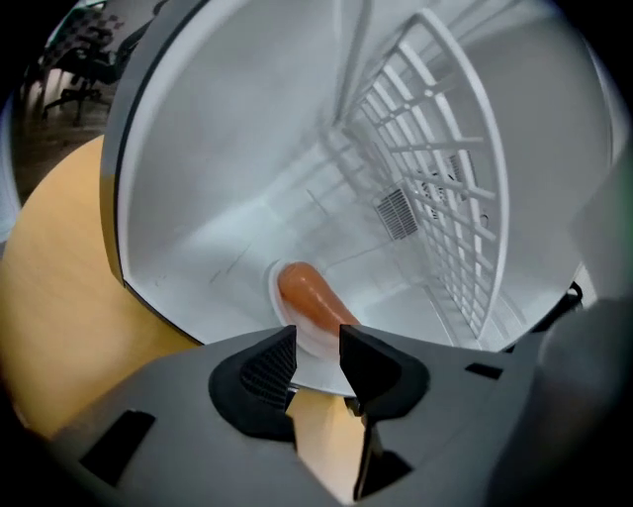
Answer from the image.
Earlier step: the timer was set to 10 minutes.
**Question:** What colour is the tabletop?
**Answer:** Yellowish tan

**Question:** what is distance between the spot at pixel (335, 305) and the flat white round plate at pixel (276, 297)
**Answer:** 0.068 metres

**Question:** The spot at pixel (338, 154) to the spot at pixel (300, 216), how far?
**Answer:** 0.114 metres

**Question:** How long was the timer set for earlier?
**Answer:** 10 minutes

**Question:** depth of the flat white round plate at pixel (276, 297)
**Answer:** 0.151 metres

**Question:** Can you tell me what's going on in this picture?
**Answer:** A gripper with black fingertips is reaching towards an orange, carrot-like object on a white dish inside a white container with a slatted rack.

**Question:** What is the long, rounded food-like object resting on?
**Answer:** A white dish

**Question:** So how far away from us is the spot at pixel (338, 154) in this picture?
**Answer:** 0.192 metres

